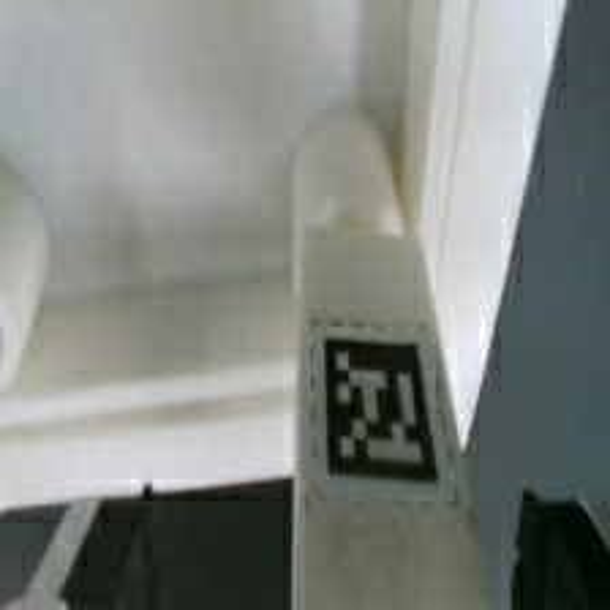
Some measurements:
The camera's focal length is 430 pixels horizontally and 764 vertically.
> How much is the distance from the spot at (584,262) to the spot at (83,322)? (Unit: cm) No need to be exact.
19 cm.
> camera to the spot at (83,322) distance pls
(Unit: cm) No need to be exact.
15 cm.
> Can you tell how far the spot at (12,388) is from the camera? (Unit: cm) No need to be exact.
14 cm.
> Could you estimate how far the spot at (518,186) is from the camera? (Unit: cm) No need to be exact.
12 cm.
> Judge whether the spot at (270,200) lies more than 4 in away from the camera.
Yes.
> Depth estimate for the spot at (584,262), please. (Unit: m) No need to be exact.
0.17 m.
